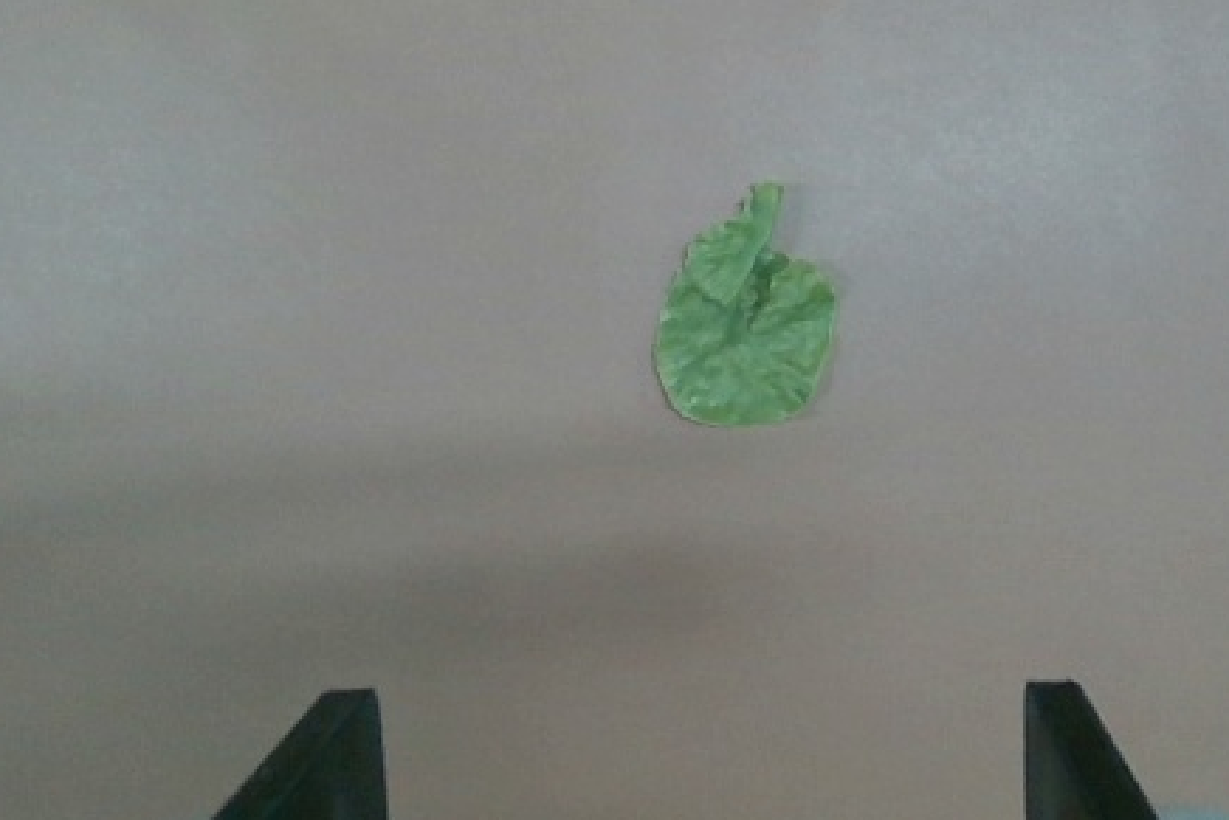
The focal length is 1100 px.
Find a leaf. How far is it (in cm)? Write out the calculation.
Location: (745, 339)
Opposite edges: (671, 282), (832, 335)
Size in pixels = √((832 - 671)² + (335 - 282)²) = 169 px
Physical size ≈ 10.0 cm
Depth = focal length · physical size / size in pixels = 1100 · 10.0 / 169 = 65.1 cm
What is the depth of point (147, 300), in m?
0.660
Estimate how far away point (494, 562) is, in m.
0.662
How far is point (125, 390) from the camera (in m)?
0.663
